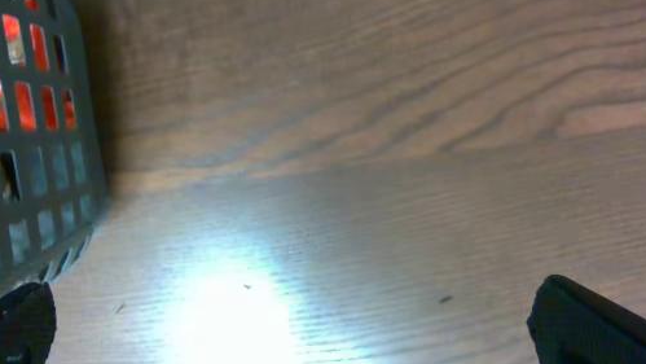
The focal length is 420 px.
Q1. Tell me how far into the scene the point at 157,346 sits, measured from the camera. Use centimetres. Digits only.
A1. 33.8

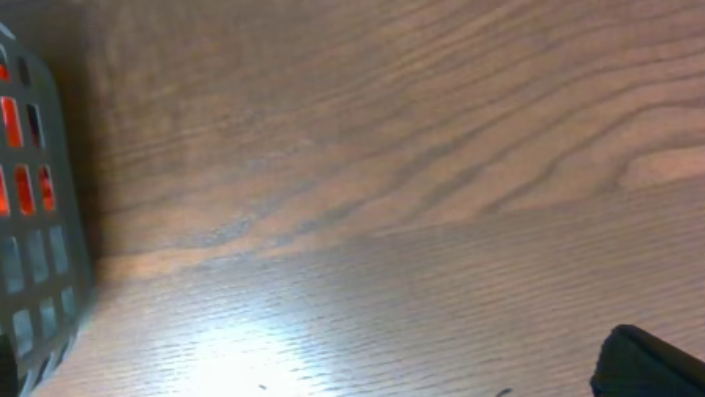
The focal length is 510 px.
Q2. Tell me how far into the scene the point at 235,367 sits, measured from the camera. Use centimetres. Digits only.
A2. 32.8

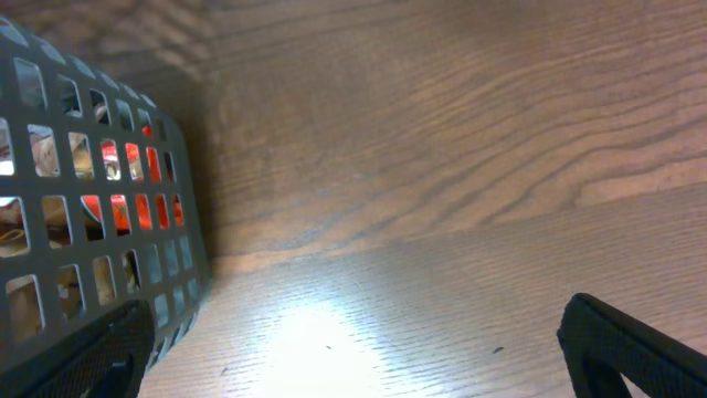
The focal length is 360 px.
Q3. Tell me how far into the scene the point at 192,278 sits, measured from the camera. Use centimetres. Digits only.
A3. 29.8

